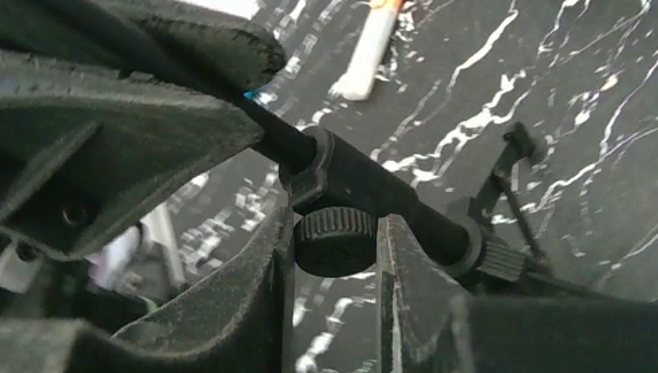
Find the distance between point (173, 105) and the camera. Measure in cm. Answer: Estimated at 12 centimeters.
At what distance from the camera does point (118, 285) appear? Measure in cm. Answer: Estimated at 54 centimeters.
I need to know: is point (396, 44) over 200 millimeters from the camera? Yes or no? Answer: Yes
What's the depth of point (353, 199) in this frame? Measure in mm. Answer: About 149 millimeters from the camera.
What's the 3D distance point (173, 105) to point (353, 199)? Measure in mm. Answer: I'd say 53 millimeters.
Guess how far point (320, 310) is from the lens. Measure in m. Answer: About 0.36 meters.
